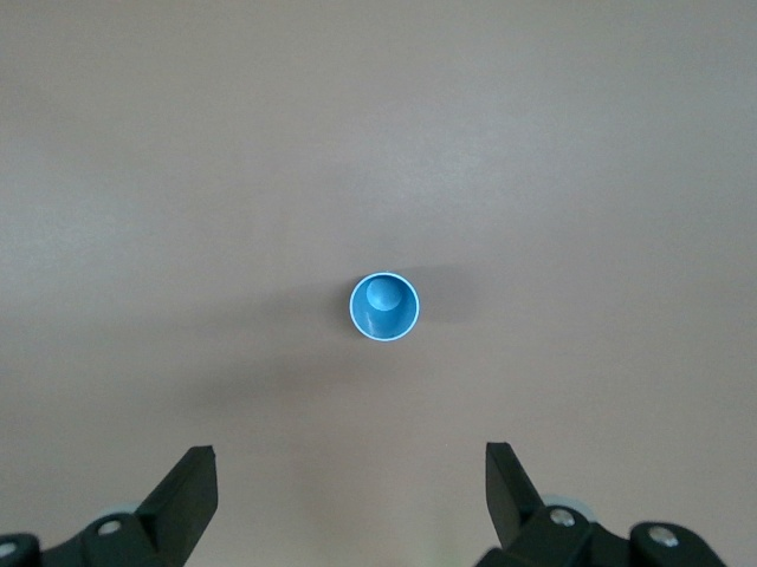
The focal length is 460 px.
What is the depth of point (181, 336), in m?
0.632
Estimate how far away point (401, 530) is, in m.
0.669
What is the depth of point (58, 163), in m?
0.601
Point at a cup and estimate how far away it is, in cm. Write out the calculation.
Position in the image: (385, 304)
Edge pixels: (350, 306), (419, 306)
Span in the image = 419 - 350 = 69 px
Actual span ≈ 9.0 cm
Depth = focal length · actual span / span in the image = 460 · 9.0 / 69 = 60.0 cm
